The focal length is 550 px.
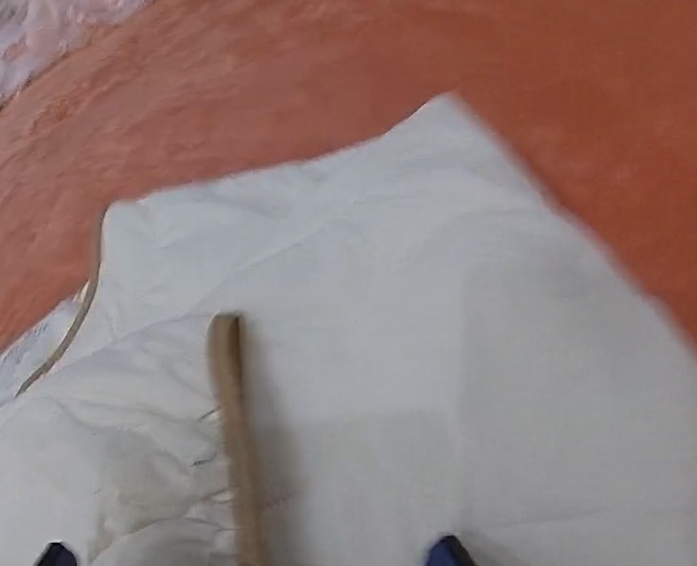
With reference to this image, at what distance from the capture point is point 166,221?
255 mm

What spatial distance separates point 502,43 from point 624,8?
0.099 metres

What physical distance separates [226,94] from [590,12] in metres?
0.275

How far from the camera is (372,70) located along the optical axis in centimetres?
34.1

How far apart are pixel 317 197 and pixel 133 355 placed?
9.7 cm

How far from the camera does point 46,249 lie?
0.374 metres

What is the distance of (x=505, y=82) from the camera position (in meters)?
0.283

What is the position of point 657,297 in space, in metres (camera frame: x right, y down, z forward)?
(0.111, -0.001, 0.173)

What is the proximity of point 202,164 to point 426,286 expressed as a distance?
226 millimetres

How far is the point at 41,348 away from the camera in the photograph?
26.6cm

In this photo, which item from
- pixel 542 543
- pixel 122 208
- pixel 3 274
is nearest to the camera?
pixel 542 543

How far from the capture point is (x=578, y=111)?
0.248m

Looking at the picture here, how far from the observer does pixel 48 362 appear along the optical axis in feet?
0.827

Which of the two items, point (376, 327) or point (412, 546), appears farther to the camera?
point (376, 327)

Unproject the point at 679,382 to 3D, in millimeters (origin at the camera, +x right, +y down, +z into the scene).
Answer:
(84, 19, 117)

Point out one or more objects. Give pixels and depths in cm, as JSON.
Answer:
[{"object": "tan strap", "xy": [249, 496], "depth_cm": 14.2}, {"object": "tan-edged neckline", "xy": [19, 370], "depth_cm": 26.2}]

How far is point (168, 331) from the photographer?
200 millimetres

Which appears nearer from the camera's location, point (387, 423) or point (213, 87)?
point (387, 423)
